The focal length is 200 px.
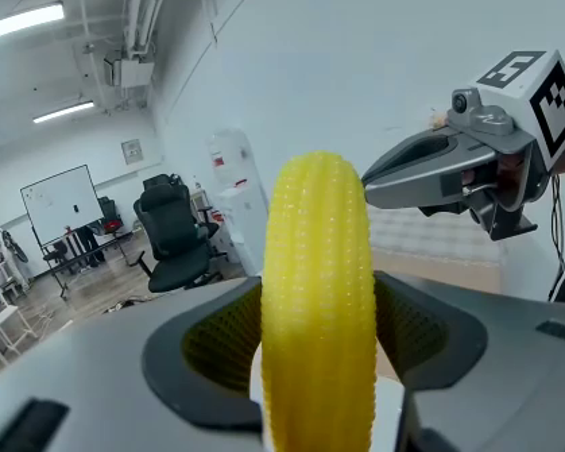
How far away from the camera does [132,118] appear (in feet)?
13.14

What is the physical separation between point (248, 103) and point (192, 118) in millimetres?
1342

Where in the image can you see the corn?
[316,297]

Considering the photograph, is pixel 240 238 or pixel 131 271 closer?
pixel 240 238

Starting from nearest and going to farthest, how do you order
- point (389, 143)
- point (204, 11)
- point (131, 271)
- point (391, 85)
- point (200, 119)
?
point (391, 85)
point (389, 143)
point (204, 11)
point (200, 119)
point (131, 271)

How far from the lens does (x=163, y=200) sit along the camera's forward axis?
171.9cm

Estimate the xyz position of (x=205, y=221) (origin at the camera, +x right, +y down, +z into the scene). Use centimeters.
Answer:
(-92.1, -2.8, 243.3)

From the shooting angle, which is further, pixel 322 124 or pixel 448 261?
pixel 322 124

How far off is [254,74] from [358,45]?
77.2 cm

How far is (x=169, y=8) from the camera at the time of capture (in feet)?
5.00

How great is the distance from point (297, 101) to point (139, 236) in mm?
4867

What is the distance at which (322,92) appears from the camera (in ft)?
2.69

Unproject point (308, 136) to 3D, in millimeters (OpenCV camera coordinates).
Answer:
(134, -484, 1028)

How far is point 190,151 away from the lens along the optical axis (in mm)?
2727

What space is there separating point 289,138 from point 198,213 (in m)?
2.09

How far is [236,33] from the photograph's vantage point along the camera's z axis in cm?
101.9

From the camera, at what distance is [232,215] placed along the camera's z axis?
158.5 cm

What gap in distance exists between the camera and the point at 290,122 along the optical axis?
1072mm
